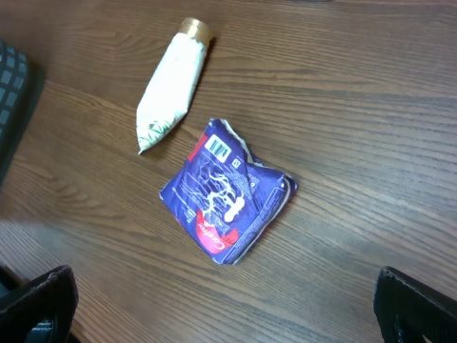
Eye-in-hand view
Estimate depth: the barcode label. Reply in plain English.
I'd say 0.361 m.

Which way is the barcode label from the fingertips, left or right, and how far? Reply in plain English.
Estimate: 0.012 m left.

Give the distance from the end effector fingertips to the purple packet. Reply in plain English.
Around 0.248 m, I'd say.

